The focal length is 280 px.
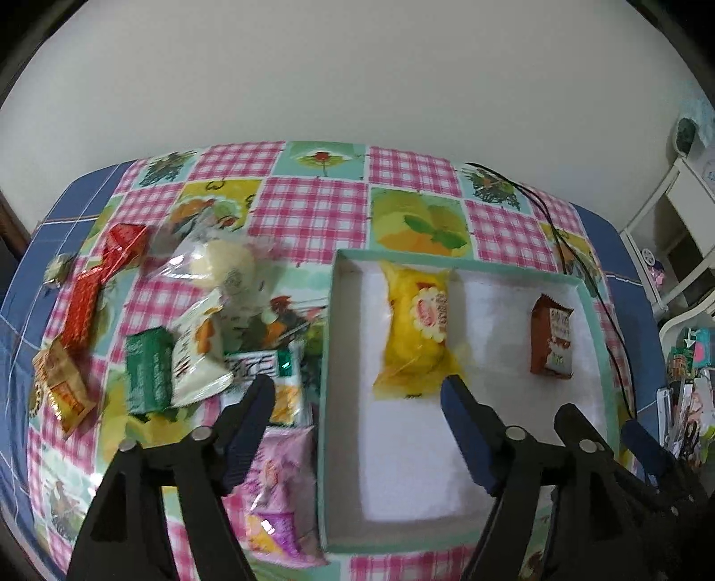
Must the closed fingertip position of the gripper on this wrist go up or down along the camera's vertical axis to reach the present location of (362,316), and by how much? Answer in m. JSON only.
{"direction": "up", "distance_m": 0.027}

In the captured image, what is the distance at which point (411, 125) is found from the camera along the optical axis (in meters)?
0.317

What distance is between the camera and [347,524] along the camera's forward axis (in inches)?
5.96

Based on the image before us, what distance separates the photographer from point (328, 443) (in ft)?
0.588

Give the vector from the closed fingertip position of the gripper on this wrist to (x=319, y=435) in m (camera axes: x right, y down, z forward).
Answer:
(-0.023, 0.045, 0.027)

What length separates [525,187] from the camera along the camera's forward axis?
353 mm

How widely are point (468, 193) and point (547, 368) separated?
23.8 centimetres

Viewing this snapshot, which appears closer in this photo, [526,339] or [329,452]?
[329,452]

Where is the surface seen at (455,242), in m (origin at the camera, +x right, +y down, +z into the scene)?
(0.105, -0.068, 0.274)

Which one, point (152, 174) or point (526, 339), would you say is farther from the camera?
point (152, 174)

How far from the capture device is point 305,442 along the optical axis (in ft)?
0.493

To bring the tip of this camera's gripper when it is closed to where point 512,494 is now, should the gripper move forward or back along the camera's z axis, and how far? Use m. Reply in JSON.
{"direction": "back", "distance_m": 0.084}

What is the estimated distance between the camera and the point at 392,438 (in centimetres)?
18.5

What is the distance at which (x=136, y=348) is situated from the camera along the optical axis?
0.560ft

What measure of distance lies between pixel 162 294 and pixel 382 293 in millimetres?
216

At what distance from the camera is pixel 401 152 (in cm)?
34.3

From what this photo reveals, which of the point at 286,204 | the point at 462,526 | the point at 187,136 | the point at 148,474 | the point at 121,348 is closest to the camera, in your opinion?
the point at 148,474

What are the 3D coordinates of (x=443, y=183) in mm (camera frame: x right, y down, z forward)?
(114, -161, 320)

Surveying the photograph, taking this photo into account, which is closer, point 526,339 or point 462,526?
point 462,526

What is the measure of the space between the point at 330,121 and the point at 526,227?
30.3 centimetres

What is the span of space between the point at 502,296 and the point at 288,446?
235 mm

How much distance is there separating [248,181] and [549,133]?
44.9 cm

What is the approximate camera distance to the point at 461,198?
1.019ft

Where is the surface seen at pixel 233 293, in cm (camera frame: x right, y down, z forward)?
(-9.8, -1.1, 20.4)

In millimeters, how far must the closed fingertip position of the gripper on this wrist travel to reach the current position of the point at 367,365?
80

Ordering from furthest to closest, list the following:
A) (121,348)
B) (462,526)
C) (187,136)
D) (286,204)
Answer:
(187,136) > (286,204) > (121,348) > (462,526)

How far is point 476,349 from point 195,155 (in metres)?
0.446
